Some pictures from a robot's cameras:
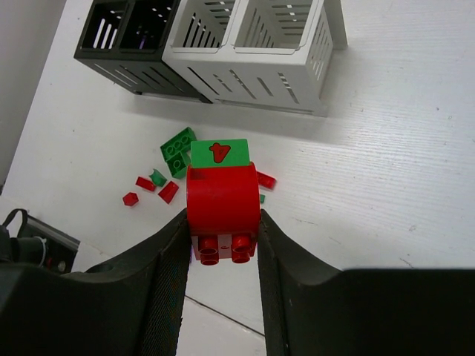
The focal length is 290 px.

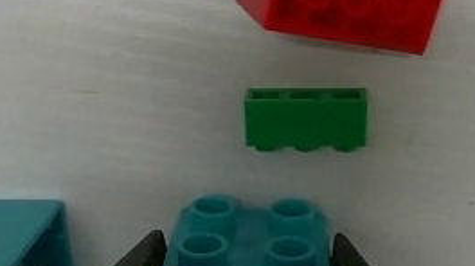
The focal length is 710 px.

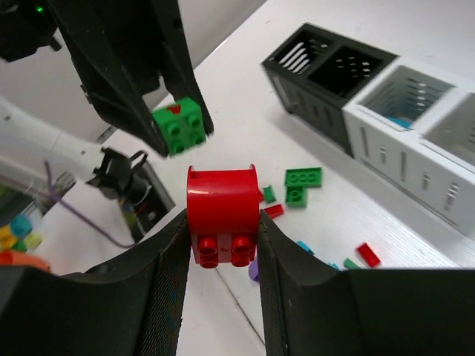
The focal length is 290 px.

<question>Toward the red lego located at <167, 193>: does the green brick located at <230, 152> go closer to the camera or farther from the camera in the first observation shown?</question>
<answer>farther</answer>
